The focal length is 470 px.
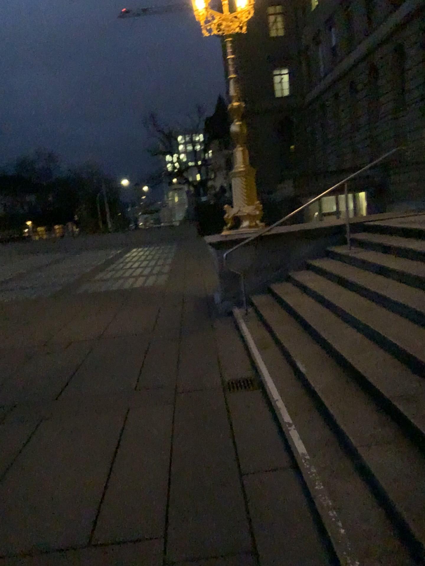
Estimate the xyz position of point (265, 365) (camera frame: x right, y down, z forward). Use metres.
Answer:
(0.50, 0.81, 4.34)

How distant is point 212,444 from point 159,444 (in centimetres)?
37

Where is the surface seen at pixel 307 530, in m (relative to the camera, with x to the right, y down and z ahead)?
(0.47, 1.23, 2.29)

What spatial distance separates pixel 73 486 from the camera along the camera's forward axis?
286cm

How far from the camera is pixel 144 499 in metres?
2.67

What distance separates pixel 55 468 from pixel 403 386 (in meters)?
2.27

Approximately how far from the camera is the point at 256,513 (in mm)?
2469

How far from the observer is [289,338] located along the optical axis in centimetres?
468

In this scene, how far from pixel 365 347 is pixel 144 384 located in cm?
201

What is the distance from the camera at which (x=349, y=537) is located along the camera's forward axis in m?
2.07

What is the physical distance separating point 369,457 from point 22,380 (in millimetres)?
3540

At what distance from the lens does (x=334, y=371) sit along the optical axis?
11.6 ft

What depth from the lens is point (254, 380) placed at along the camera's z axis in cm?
427

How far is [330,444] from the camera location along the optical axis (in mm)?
2820

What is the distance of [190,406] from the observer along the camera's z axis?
383cm

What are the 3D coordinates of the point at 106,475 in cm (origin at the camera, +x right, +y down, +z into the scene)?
(-66, 124, 294)
